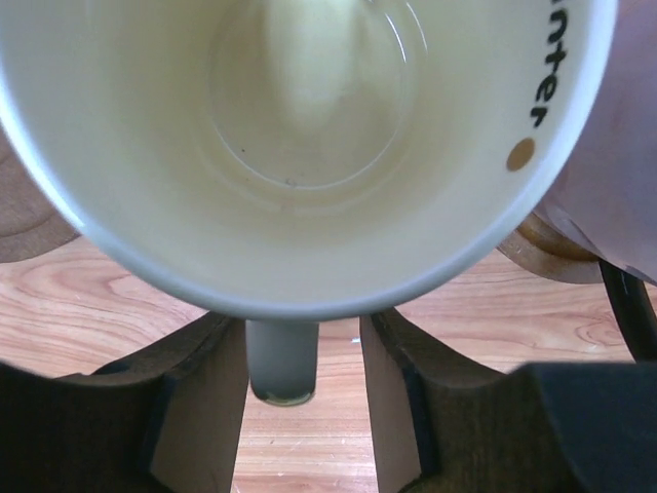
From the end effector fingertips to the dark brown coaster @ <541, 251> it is 9.4 cm.
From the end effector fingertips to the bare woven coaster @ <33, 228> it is 10.6 cm.
